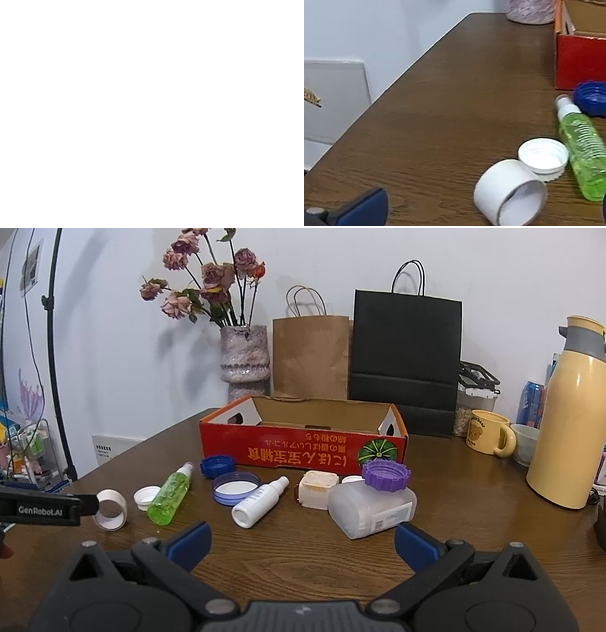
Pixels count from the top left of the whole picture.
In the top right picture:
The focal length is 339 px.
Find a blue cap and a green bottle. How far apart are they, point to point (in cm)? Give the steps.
Blue cap: pixel (597, 98), depth ≈ 36.3 cm
Green bottle: pixel (585, 152), depth ≈ 25.2 cm
Gap in the image plane ≈ 6.2 cm
Depth gap = 36.3 - 25.2 = 11.1 cm
Total distance = sqrt(gap in the image plane^2 + depth gap^2) = sqrt(6.2^2 + 11.1^2) = 12.7 cm
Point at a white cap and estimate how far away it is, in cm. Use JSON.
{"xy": [542, 157], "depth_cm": 27.0}
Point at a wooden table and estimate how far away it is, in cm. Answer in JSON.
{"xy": [454, 104], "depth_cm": 38.3}
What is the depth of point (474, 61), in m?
0.496
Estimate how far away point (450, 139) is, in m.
0.324
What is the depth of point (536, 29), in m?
0.618
